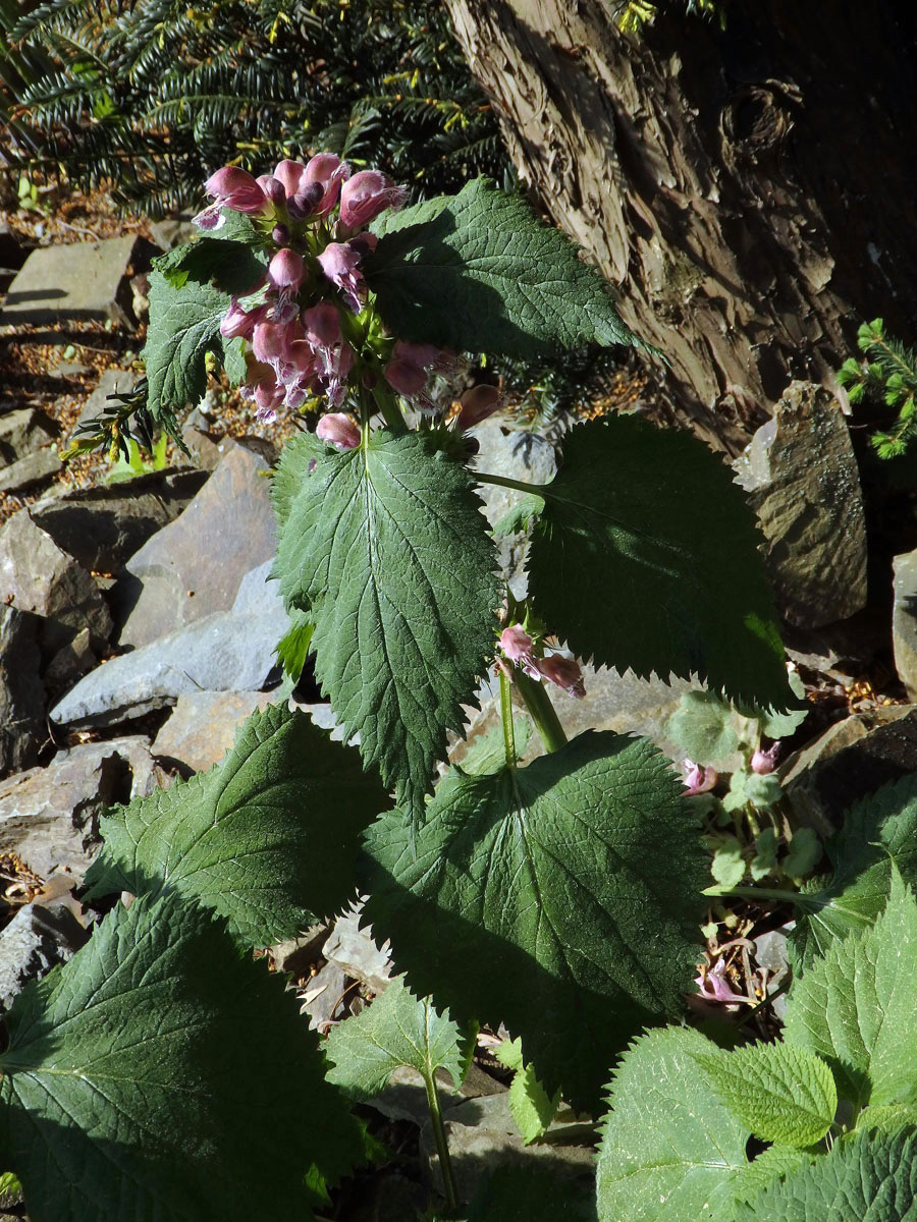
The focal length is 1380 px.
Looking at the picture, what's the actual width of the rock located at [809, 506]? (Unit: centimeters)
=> approx. 5.0 cm
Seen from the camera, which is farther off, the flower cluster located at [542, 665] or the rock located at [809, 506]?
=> the rock
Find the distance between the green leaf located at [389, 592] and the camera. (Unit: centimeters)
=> approx. 38.7 cm
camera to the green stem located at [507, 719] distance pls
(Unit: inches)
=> approx. 17.9 in
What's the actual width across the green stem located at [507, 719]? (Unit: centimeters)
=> approx. 0.4 cm
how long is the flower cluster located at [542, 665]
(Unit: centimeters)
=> approx. 3.4 cm
